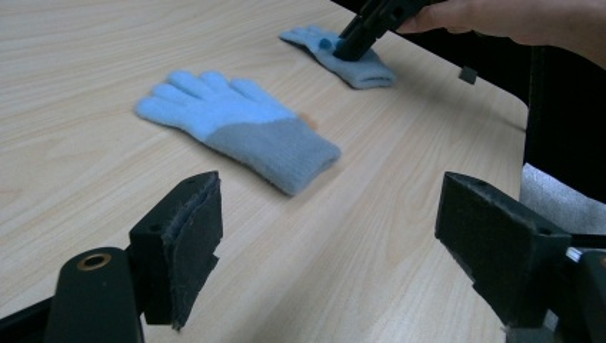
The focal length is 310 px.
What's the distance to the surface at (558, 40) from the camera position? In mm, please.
Maybe 254 millimeters.
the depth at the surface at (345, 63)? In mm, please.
Somewhere near 309 millimeters.
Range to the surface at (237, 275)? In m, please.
Somewhere near 0.149 meters.
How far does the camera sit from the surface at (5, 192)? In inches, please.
I'd estimate 5.8 inches.
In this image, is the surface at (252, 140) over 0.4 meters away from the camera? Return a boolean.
false
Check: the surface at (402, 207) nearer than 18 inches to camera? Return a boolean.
true
